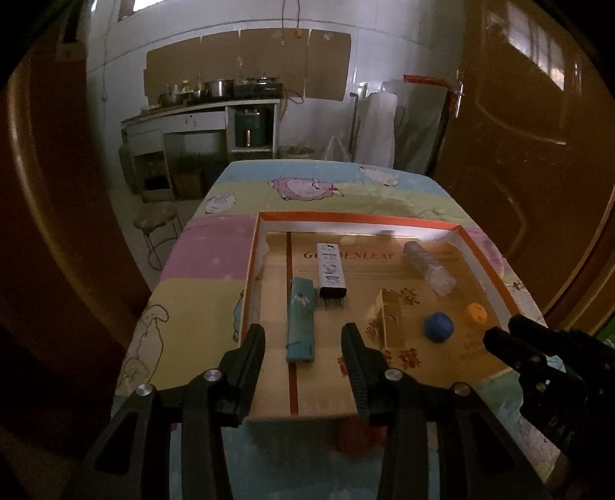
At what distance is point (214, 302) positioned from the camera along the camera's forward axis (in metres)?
0.215

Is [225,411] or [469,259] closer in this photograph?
[225,411]

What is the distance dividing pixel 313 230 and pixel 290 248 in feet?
0.141

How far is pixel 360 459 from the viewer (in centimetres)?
12.4

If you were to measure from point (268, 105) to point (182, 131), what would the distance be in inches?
26.77

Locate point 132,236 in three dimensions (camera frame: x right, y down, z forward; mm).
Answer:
(-1170, -217, 1283)

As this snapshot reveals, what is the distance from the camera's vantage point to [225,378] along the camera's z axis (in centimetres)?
7.4

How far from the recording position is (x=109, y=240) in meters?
0.153

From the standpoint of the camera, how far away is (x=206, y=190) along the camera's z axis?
1.685 metres

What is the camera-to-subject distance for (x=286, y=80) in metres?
1.456

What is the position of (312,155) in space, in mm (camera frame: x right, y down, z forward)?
(57, -889, 1717)

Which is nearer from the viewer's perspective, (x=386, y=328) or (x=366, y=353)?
(x=366, y=353)

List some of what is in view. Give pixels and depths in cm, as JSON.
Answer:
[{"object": "teal box", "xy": [301, 325], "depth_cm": 19.0}]

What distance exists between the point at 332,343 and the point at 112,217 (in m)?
0.227

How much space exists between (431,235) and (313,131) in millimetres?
1804

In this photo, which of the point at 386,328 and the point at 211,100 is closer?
the point at 386,328

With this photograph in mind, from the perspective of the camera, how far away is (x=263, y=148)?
1.470m

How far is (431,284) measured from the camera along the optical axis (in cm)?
24.2
